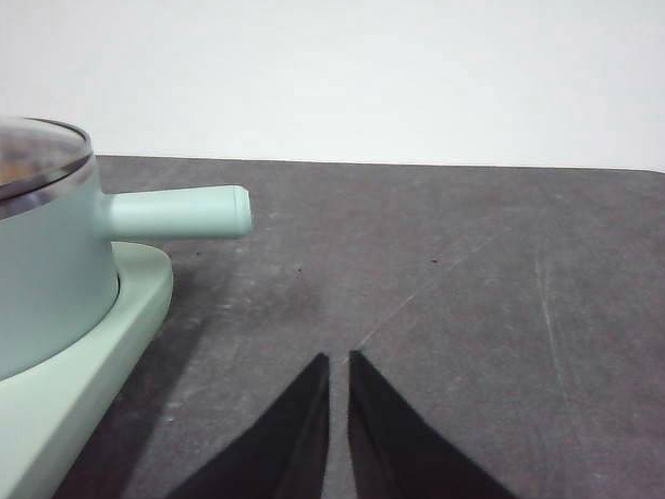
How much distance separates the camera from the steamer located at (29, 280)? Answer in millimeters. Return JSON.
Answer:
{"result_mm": 235}
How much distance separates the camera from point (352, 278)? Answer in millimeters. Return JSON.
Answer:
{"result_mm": 431}
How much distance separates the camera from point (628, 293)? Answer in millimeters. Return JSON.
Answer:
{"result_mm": 409}
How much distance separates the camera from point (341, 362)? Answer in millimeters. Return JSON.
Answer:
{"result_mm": 334}
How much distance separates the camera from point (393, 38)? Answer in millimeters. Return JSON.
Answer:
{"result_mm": 637}
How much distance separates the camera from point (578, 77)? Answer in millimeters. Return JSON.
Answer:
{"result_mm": 643}
